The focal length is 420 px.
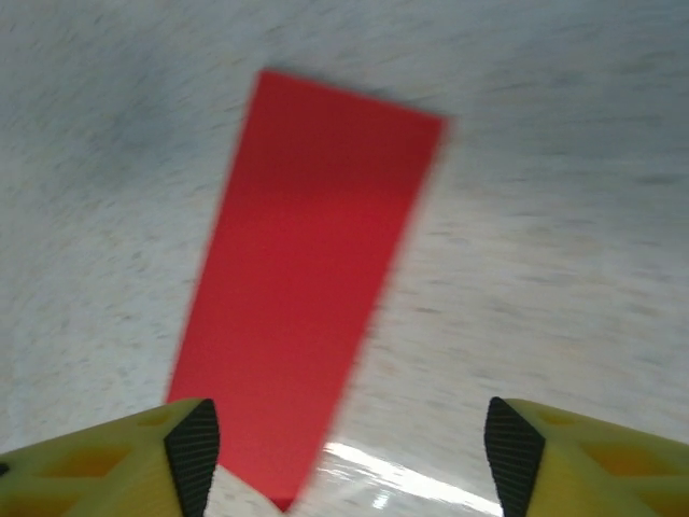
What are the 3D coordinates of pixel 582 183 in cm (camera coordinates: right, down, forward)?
(8.5, -2.8, 14.9)

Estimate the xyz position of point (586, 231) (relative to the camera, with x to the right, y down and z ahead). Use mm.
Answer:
(86, -11, 149)

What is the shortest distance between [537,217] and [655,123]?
0.154 ft

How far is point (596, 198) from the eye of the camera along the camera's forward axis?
14.8 cm

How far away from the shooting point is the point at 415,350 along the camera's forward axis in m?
0.178

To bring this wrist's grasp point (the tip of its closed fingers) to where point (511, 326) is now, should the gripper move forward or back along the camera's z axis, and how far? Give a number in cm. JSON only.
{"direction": "forward", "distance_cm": 6.8}

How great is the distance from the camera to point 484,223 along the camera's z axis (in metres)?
0.164

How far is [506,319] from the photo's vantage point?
0.162 meters

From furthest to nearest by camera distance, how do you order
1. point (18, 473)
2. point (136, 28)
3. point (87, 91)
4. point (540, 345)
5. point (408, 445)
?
point (87, 91) > point (136, 28) > point (408, 445) > point (540, 345) > point (18, 473)

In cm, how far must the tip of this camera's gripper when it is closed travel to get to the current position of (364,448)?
10.8

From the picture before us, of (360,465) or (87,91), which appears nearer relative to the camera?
(360,465)

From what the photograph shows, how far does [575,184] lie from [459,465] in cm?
11.8

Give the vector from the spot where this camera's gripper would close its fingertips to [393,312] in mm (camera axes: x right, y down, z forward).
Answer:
(19, -13, 89)

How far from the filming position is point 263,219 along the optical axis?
21.0 cm

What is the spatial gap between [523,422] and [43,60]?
14.13 inches

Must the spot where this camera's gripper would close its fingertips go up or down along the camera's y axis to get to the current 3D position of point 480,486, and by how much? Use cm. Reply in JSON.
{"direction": "down", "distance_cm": 5.5}

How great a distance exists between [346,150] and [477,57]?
65 mm

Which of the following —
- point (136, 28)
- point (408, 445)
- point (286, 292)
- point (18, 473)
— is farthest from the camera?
point (136, 28)

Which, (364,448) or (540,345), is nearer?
(540,345)

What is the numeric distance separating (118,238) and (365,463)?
194 millimetres

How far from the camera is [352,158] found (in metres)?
0.188

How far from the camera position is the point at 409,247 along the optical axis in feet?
0.583

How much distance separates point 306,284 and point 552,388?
0.111 metres

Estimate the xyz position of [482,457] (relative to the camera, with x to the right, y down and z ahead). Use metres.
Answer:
(0.054, 0.077, 0.167)

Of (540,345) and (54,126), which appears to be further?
(54,126)

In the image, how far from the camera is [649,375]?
14.2cm

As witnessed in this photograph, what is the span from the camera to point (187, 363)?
9.23 inches
